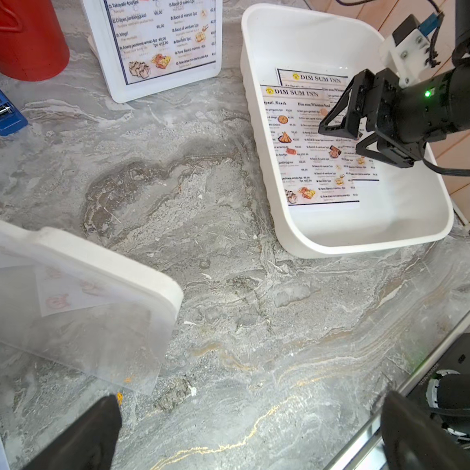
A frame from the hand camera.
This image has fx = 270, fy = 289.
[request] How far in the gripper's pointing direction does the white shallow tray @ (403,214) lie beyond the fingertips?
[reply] 323 mm
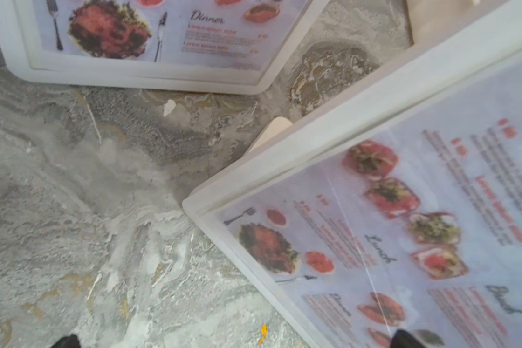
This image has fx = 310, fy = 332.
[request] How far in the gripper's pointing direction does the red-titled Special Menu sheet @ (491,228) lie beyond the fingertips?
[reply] 28 mm
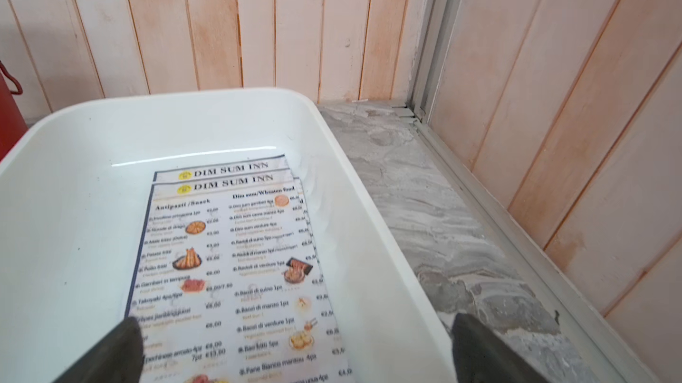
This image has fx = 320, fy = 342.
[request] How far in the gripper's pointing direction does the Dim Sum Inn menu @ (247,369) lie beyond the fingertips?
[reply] 54 mm
